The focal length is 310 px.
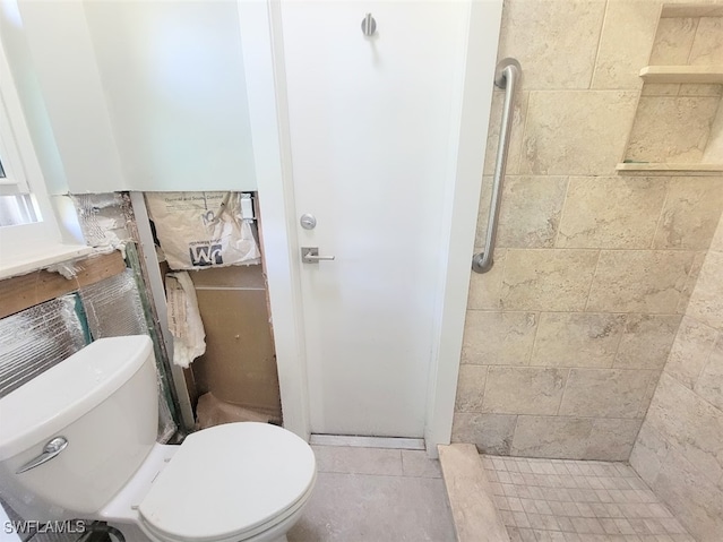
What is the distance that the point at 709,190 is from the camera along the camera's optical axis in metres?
0.98

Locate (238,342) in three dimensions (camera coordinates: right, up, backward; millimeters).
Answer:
(-578, -334, -1434)

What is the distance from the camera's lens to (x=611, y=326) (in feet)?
3.79

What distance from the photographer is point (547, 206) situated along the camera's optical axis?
1.03 meters

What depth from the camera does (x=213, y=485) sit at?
872 mm

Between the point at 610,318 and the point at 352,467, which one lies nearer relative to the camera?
the point at 610,318

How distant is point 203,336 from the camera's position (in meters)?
1.39

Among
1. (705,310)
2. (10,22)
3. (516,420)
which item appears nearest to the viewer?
(10,22)

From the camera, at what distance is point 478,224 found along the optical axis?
1.06 meters

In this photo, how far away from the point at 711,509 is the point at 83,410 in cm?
193

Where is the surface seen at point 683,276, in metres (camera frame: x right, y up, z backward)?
(1.13, -0.02, -1.08)

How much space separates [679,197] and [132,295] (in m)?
2.00

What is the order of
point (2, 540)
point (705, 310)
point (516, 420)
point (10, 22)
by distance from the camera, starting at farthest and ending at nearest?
point (516, 420) > point (705, 310) > point (10, 22) > point (2, 540)

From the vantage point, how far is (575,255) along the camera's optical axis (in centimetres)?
108

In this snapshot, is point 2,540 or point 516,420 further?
point 516,420

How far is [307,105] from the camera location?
1.10 m

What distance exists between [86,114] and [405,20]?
1.10 metres

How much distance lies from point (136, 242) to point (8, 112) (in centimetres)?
50

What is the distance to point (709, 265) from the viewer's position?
1.04 meters

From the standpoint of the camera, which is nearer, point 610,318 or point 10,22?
point 10,22

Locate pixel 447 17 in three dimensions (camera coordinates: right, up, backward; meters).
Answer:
(0.28, 0.83, -1.00)

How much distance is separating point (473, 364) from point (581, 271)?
523 mm

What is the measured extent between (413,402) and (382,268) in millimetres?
688
